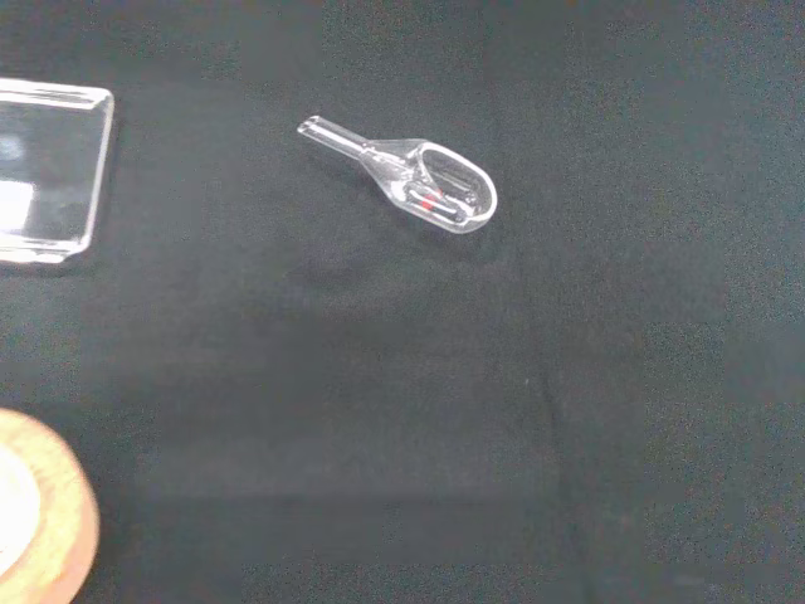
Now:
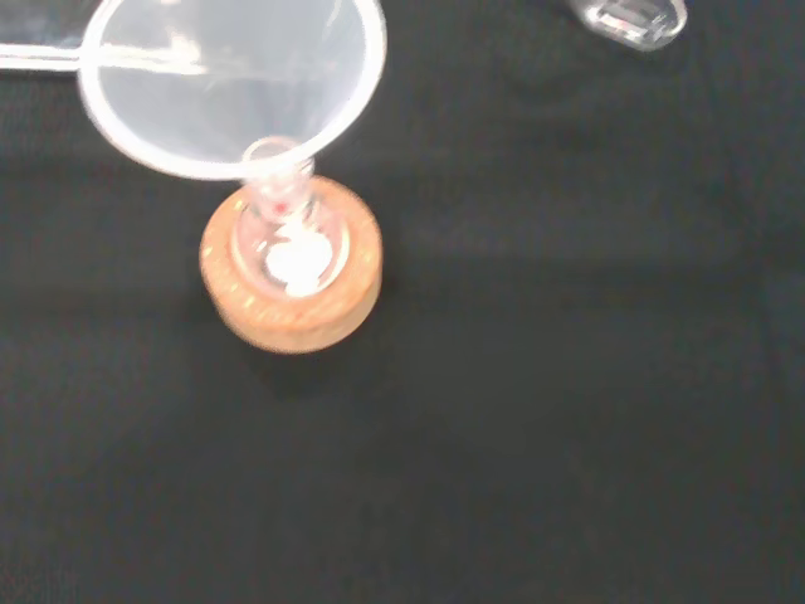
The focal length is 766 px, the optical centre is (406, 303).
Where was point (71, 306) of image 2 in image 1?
out of view
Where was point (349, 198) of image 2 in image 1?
[48, 440]
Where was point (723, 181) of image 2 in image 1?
[538, 392]
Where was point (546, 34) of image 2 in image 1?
[344, 210]
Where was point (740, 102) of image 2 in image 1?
[556, 296]
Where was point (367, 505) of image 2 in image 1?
out of view
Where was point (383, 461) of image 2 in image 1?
out of view
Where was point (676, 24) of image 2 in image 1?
[486, 209]
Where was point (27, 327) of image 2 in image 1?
out of view
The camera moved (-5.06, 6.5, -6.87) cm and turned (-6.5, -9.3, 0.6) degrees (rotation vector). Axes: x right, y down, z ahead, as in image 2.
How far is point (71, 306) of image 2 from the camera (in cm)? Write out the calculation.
Same point in image 1: out of view, so can't triangulate
Depth by eye: about 35.5 cm
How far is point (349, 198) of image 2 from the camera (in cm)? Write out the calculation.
Same point in image 1: (48, 440)
Lens distortion: small
Without the rotation = (48, 440) rotated by (6.5, 9.3, -0.6) degrees = (195, 349)
Disparity in x = 195 - 349 = -154 px
Pixels from centre = 195 - 406 = -211 px
Depth = (focal length * move right - pixels from centre * move ahead) / disparity = (766 * (-5.06) - (-211) * (-6.87)) / (-154) = (-3875.96 - 1449.57) / (-154) = -5325.53 / (-154) = 34.6 cm
